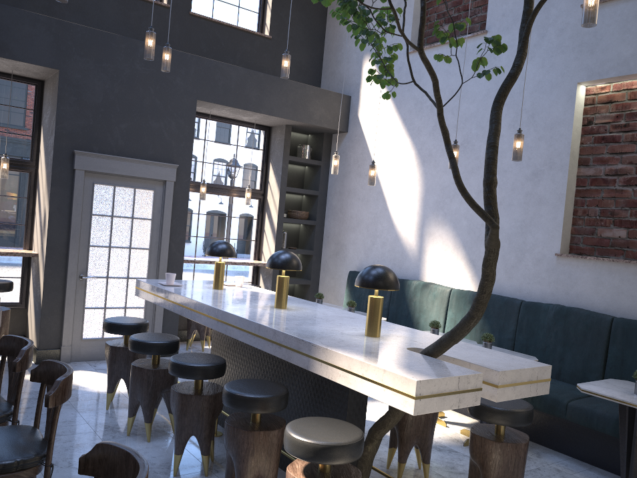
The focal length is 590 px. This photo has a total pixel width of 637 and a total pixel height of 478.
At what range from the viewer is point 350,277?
25.3 ft

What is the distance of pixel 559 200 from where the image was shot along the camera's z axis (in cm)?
555

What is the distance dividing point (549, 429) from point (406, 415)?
1.72m

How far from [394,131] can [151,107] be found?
2.94 metres

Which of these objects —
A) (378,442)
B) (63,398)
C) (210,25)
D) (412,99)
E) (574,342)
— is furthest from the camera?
(210,25)

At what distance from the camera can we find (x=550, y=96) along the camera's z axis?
18.7 ft

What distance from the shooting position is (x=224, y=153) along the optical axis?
7.97 meters

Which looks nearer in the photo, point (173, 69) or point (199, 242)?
point (173, 69)

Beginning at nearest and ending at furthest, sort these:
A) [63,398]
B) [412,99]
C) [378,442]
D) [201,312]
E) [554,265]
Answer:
[63,398] → [378,442] → [201,312] → [554,265] → [412,99]

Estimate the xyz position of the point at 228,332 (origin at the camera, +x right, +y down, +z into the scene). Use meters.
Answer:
(-0.59, 0.61, 3.84)

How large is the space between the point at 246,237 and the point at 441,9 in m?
3.86

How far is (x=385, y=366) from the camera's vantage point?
2689 mm

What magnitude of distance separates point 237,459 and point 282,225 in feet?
16.8

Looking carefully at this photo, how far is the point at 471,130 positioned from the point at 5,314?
5226mm

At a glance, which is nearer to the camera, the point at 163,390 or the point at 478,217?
the point at 163,390

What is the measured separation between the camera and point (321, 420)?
282 cm

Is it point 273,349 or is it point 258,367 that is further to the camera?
point 258,367

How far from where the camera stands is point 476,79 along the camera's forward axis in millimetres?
6447

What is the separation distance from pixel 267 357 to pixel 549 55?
3.99 m

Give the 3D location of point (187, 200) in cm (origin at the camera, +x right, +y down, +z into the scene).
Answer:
(-152, -45, 690)

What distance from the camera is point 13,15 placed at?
225 inches

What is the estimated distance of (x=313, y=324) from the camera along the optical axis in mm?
3655

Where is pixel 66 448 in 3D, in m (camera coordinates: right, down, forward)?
(-1.72, 1.43, 4.02)
